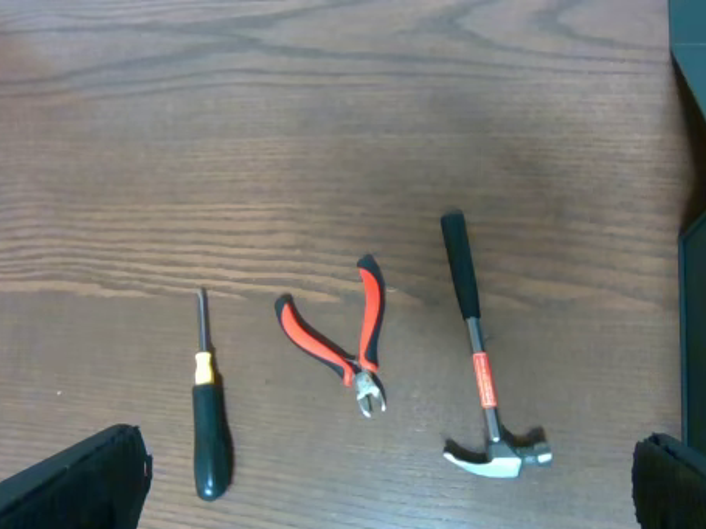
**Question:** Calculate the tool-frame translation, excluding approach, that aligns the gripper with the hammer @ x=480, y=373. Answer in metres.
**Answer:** To center the hammer @ x=480, y=373 on the tool axis, the gripper moves 0.057 m right and 0.127 m down.

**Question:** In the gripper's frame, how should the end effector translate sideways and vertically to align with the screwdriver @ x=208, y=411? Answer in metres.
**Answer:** To line the gripper up with the screwdriver @ x=208, y=411 in its own frame, it should move 0.127 m left and 0.164 m down.

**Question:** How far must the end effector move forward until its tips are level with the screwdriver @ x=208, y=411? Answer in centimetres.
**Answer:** 20.2 cm in the pointing direction.

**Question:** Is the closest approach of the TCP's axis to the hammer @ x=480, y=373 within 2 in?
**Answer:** No

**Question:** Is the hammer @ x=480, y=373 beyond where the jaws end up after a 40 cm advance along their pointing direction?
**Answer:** No

